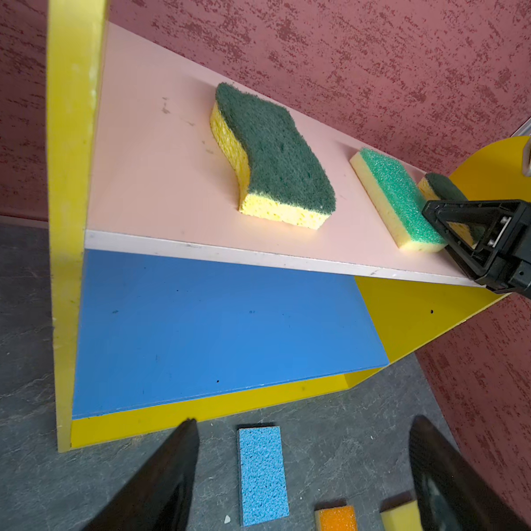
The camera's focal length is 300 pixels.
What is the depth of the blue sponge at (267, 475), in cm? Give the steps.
Actual size ≈ 7.2 cm
Edge pixels: (240, 477), (284, 474)
Size in the image = √((284 − 240)² + (477 − 474)²) = 44 px
Depth = focal length × actual size / size in the image = 300 × 7.2 / 44 = 49.1 cm
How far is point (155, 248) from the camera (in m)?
0.149
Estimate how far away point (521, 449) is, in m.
0.694
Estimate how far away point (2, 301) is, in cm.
43.6
